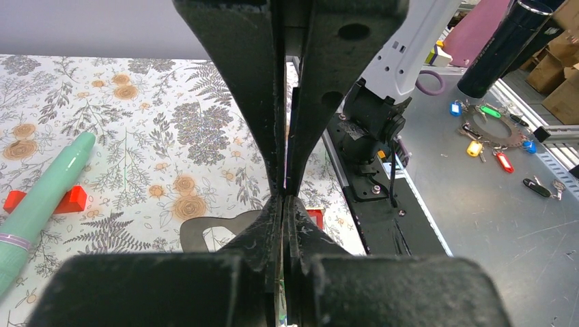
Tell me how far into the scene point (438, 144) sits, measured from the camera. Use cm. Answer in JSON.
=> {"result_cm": 58.9}
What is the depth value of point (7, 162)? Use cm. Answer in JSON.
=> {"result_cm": 40.7}
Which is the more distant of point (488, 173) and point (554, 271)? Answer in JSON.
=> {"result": "point (488, 173)"}
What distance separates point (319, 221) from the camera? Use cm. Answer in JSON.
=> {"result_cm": 43.4}
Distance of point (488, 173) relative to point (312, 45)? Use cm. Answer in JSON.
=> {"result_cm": 61.7}
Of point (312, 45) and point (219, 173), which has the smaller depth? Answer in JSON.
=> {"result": "point (312, 45)"}
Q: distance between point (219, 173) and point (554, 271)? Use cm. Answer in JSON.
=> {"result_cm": 53.6}
